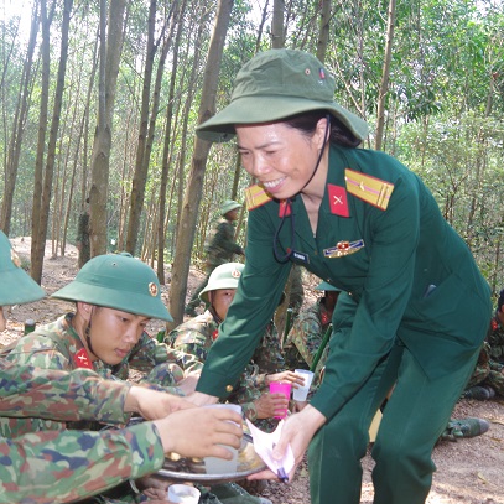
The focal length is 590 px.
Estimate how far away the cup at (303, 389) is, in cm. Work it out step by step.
Edge pixels: (304, 369), (301, 402)
Real size ≈ 11.3 cm
Apparent size = √((304 - 301)² + (402 - 369)²) = 33 px
Depth = focal length · real size / apparent size = 590 · 11.3 / 33 = 202.0 cm
